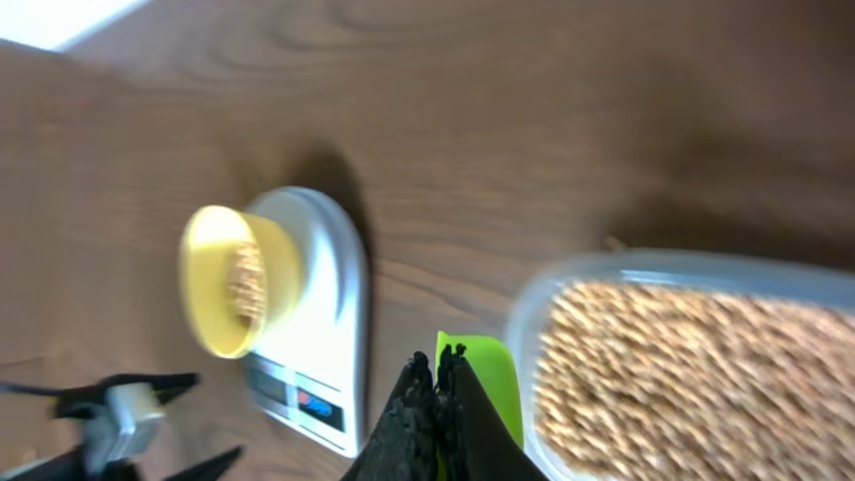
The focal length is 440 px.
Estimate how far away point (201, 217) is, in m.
0.350
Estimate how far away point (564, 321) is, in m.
0.209
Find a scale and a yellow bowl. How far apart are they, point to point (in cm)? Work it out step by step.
Scale: pixel (307, 356), depth ~ 37.5 cm
Yellow bowl: pixel (221, 229), depth ~ 36.6 cm
Gap in the image plane ~ 13.1 cm
Depth gap = 37.5 - 36.6 = 0.9 cm
Total distance = sqrt(gap in the image plane**2 + depth gap**2) = sqrt(13.1**2 + 0.9**2) = 13.1 cm
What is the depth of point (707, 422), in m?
0.187
